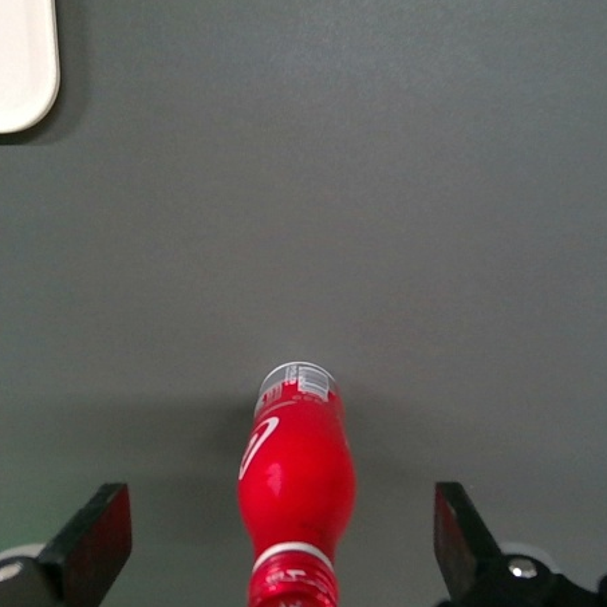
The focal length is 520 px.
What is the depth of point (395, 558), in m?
0.355
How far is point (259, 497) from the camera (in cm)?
18.8
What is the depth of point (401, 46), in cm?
28.8
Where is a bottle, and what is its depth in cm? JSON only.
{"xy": [295, 477], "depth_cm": 19.1}
